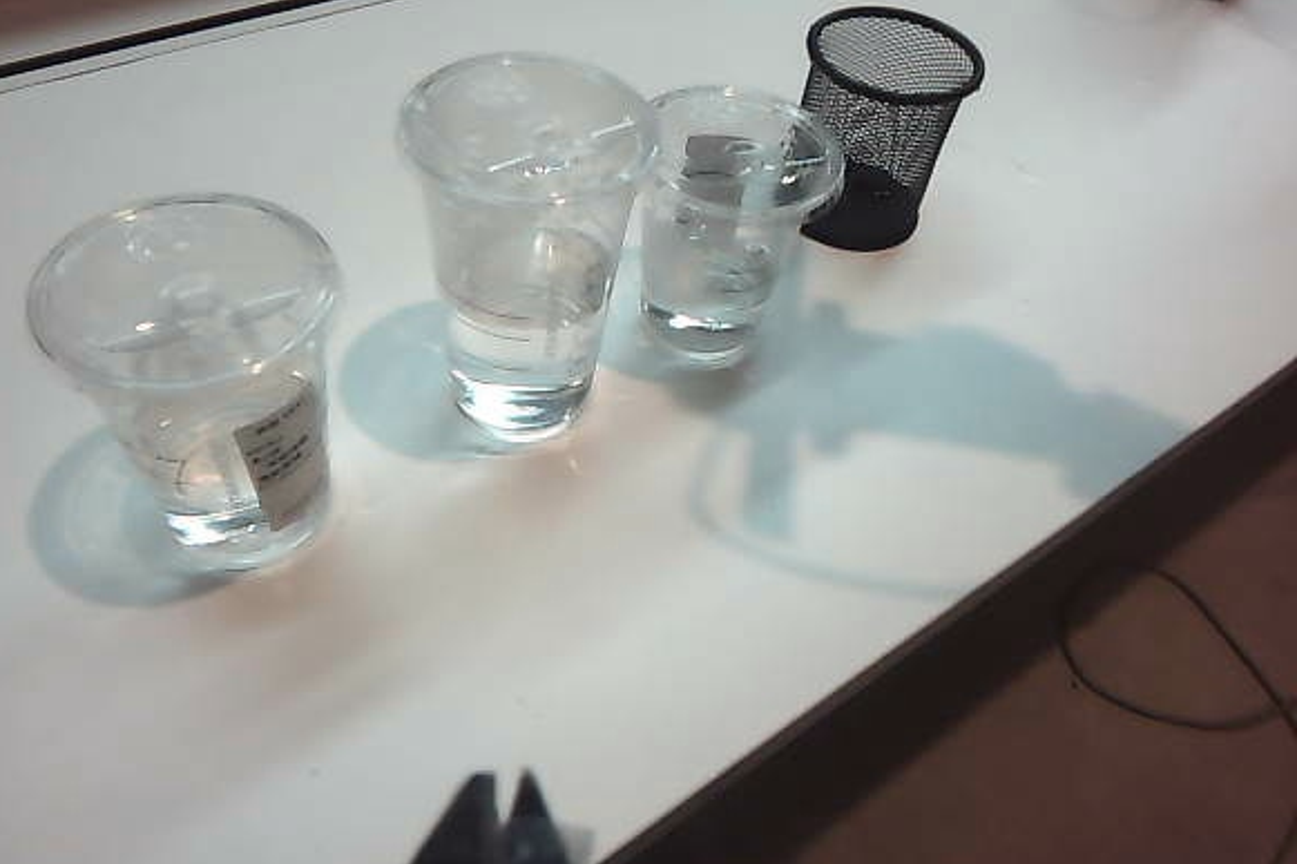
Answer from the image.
The labelled cup at [184, 306] less wide than 60 mm?
A) Yes B) No
Answer: B)
Length of the labelled cup at [184, 306] (longest side)?
A) 82 mm B) 210 mm C) 131 mm
Answer: C)
What depth does the camera see the white label sticker at?
A) 1197 mm B) 652 mm C) 355 mm D) 2198 mm
Answer: C)
